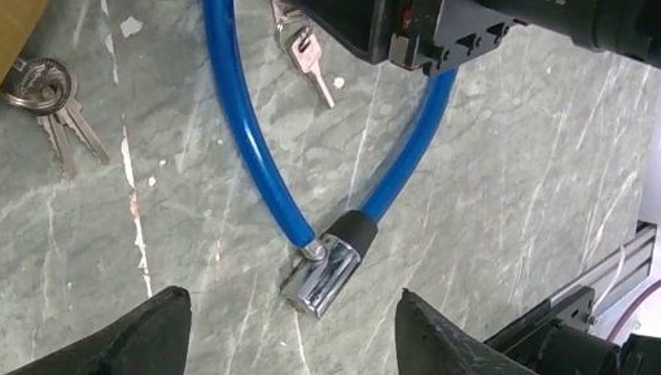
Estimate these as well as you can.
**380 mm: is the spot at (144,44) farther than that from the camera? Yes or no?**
no

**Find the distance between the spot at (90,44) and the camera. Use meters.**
0.205 m

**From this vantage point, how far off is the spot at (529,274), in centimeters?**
49.3 cm

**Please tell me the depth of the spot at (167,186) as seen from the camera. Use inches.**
9.3 in

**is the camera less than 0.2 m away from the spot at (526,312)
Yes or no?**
no

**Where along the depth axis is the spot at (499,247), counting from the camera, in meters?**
0.444 m

